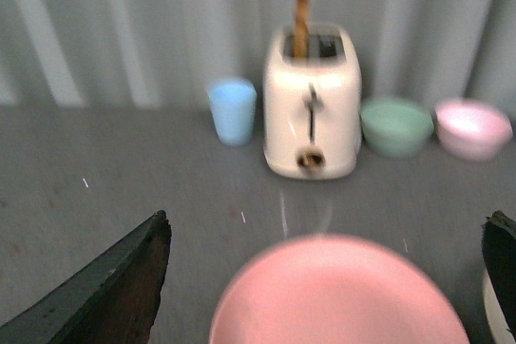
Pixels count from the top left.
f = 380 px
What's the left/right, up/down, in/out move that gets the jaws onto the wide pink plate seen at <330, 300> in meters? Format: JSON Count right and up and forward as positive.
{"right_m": 0.033, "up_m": -0.269, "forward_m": 0.183}
